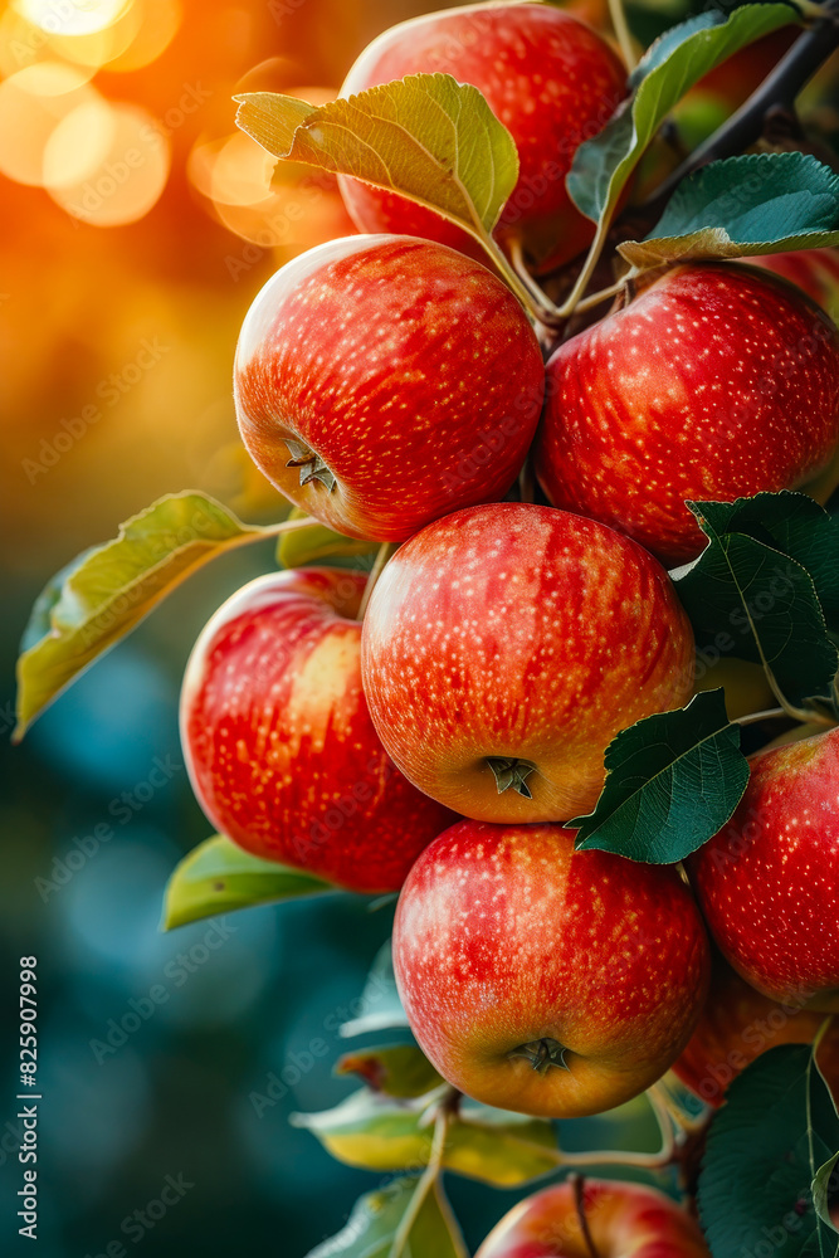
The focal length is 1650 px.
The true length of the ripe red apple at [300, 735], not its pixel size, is 84 mm.
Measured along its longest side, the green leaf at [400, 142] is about 65 mm.
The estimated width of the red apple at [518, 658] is 72 mm.
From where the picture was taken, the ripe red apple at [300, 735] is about 419 mm away.
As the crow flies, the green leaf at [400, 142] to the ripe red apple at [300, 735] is 146 mm.
